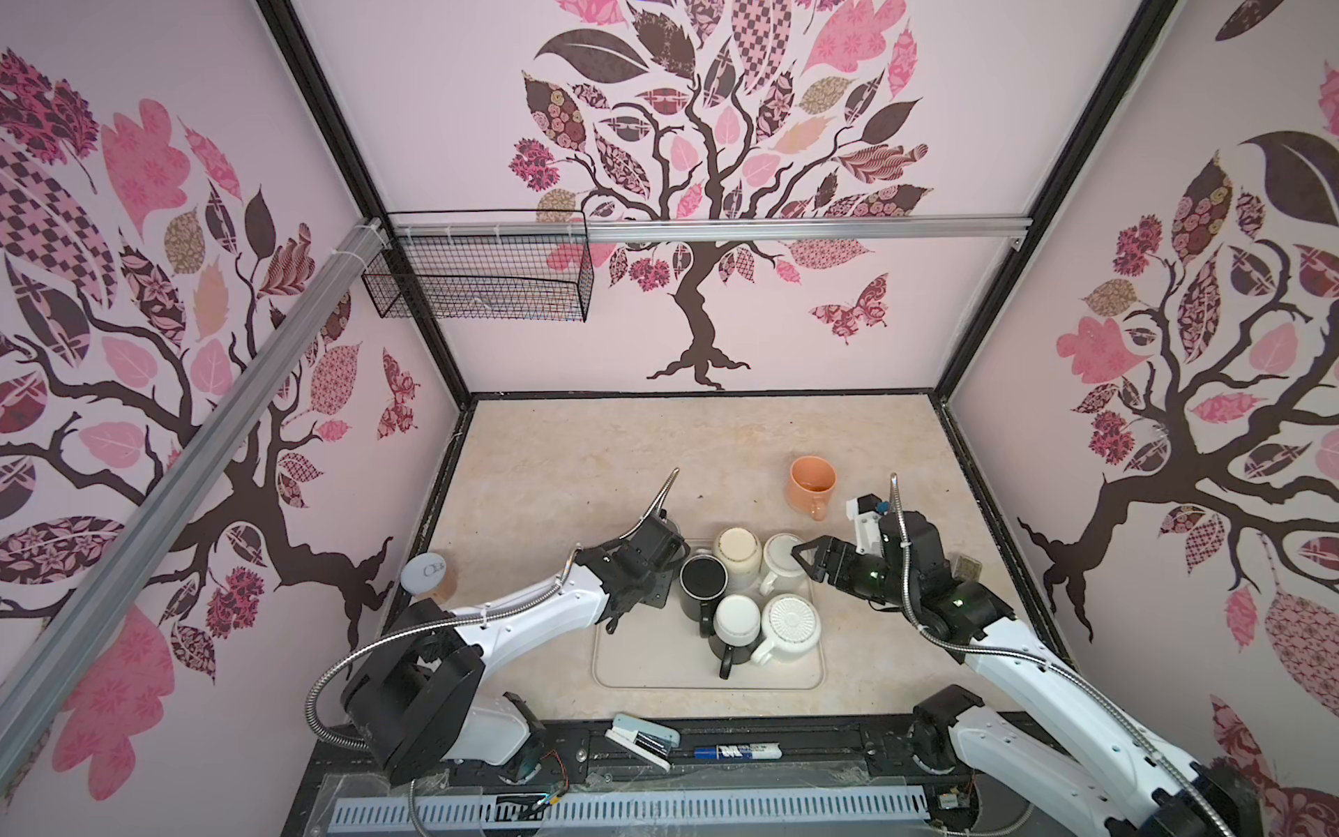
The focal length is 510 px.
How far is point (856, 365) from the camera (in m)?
1.23
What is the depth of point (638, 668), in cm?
83.2
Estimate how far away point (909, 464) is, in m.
1.10
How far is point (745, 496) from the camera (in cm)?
105.5
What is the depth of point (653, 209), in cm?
93.8
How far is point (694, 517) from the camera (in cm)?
103.0
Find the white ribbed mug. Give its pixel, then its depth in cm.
(791, 622), 79.8 cm
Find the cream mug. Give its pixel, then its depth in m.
(740, 547), 0.875 m
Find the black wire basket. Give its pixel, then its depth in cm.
(445, 265), 97.3 cm
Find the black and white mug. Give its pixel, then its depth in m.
(737, 622), 0.787 m
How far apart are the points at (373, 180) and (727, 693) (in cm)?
104.5
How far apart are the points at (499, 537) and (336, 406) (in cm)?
36.3
